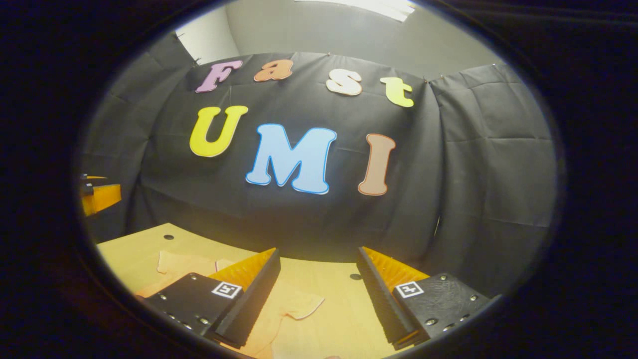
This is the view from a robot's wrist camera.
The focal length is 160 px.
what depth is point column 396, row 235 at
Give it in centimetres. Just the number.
65.2
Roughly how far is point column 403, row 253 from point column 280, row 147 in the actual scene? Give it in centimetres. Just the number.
78.7
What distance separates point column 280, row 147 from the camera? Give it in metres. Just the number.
0.622
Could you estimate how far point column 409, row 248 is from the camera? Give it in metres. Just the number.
0.618
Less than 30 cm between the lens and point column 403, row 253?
Nope.
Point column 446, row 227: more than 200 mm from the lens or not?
Yep.
